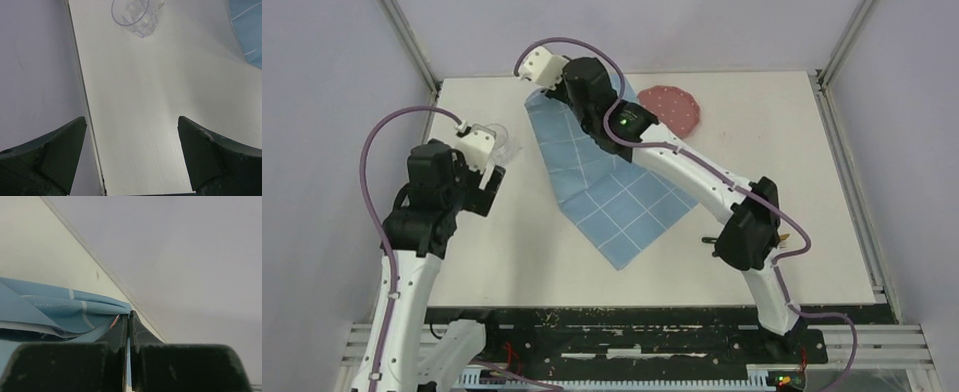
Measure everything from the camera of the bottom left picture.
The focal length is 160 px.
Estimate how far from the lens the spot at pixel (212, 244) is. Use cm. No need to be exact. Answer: 38 cm
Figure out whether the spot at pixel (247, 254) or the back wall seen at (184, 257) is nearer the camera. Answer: The spot at pixel (247, 254)
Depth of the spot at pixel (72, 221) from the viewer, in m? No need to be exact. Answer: 0.50 m
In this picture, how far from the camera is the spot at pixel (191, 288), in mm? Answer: 474 mm
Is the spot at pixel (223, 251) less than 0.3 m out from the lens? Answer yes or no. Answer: No
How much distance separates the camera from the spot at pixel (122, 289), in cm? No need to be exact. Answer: 59 cm
